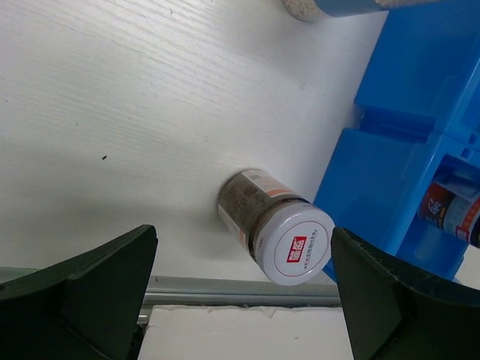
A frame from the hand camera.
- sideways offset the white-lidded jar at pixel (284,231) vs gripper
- Roughly 2.5 centimetres right.
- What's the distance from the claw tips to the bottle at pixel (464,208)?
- My estimate: 27.3 centimetres.
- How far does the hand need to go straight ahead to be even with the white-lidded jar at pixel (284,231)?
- Roughly 3.4 centimetres.
